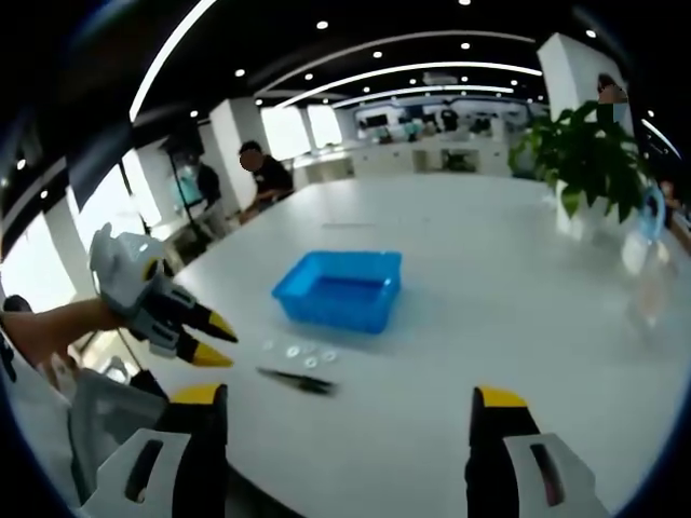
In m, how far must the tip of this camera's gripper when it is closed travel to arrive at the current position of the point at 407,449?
0.118

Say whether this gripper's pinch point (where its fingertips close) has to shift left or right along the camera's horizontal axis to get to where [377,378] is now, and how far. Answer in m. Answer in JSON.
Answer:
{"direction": "right", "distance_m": 0.028}

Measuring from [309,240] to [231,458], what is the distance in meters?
0.514

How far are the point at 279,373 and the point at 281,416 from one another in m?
0.061

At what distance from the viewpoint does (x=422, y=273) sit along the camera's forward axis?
37.6 cm

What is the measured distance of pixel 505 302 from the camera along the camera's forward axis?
27.6 centimetres

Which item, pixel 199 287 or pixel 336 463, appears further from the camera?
pixel 199 287

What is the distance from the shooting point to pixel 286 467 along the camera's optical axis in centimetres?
16.5

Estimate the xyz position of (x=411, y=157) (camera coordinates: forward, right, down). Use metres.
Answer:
(2.138, 0.670, -1.271)

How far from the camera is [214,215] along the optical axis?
189.6 cm

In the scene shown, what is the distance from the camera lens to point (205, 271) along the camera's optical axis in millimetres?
600

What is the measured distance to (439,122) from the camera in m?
3.564

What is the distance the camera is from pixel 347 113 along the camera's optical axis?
4308mm

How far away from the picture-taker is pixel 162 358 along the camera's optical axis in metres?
0.321

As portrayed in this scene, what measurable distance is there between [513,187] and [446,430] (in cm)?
88.4

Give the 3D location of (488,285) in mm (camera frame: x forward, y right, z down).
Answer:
(313, 219, 14)

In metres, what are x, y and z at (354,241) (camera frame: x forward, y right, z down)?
(0.525, 0.014, -0.082)

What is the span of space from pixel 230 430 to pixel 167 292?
177 millimetres

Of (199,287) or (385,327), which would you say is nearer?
(385,327)

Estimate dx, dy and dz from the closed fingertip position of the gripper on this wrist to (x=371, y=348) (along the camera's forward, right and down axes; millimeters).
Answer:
(152, 25, 27)

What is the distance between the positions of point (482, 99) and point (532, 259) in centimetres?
484.8

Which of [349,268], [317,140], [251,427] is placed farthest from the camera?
[317,140]

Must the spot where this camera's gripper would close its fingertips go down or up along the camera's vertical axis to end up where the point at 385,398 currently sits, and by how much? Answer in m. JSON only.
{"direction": "down", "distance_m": 0.067}

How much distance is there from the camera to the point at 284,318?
357mm

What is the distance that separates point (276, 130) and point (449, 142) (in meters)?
3.186

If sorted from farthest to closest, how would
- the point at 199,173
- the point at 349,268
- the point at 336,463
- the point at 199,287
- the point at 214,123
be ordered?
the point at 214,123, the point at 199,173, the point at 199,287, the point at 349,268, the point at 336,463

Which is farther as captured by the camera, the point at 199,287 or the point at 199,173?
the point at 199,173
